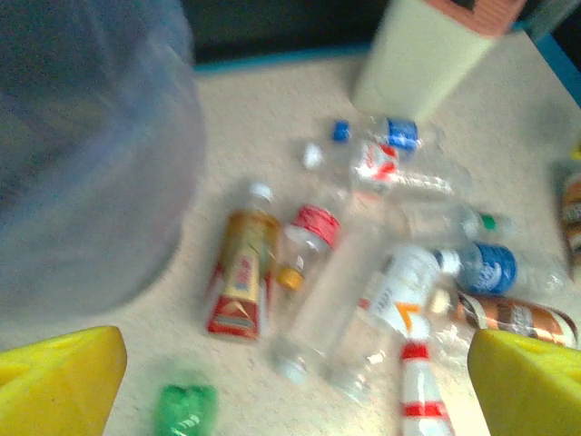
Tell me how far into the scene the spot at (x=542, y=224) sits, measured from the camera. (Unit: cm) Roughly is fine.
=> 54 cm
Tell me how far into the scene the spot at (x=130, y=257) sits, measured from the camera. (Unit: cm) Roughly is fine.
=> 21 cm
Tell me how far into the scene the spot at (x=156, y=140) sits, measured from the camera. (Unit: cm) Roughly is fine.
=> 17 cm
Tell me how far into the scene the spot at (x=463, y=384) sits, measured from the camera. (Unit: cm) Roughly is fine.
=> 43 cm
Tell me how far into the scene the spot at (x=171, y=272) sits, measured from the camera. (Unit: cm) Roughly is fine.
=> 42 cm
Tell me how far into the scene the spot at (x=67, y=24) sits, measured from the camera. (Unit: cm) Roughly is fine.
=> 29 cm
